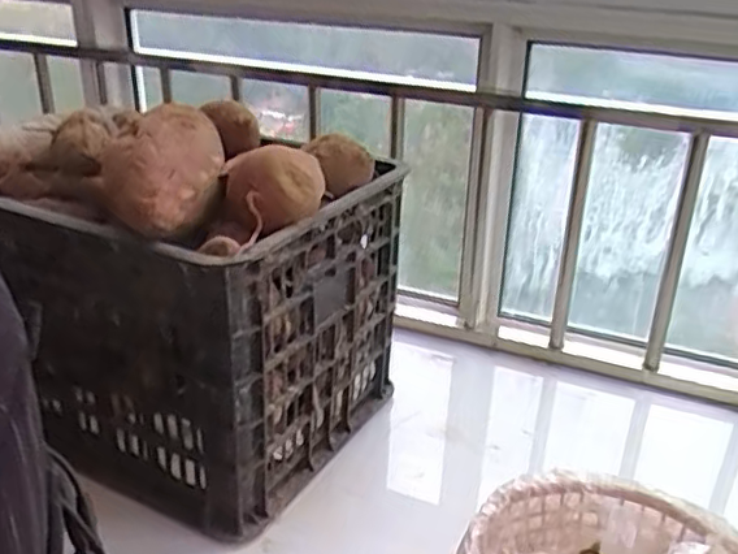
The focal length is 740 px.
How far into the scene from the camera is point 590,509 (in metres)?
0.564

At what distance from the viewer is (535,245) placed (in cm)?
104.0

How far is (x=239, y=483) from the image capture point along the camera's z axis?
69.8 centimetres

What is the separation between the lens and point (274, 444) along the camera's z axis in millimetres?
727

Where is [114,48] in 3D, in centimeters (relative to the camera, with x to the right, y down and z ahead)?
(-38.5, -34.6, 112.8)

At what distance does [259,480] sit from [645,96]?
24.98 inches

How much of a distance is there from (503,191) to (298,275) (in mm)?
445

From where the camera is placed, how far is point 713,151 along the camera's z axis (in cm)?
87.6

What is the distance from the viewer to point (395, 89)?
910 mm

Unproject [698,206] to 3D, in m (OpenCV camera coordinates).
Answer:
(0.410, -0.088, 0.926)

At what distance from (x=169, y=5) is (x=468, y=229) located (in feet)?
1.798

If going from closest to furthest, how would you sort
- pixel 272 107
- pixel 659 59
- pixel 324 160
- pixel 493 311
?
pixel 324 160, pixel 659 59, pixel 493 311, pixel 272 107

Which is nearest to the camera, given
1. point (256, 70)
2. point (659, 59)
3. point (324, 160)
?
point (324, 160)

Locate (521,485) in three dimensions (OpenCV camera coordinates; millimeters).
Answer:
(114, 156, 555)

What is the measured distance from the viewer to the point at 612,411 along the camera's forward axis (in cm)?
98.1

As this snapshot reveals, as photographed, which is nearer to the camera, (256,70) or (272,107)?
(256,70)

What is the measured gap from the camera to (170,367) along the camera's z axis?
685 millimetres

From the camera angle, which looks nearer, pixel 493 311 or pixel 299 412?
pixel 299 412

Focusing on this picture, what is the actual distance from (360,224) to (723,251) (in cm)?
49.5

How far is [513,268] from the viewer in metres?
1.071

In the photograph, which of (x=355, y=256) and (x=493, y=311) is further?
(x=493, y=311)

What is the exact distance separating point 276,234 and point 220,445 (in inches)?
8.10

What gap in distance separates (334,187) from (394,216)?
0.382 feet
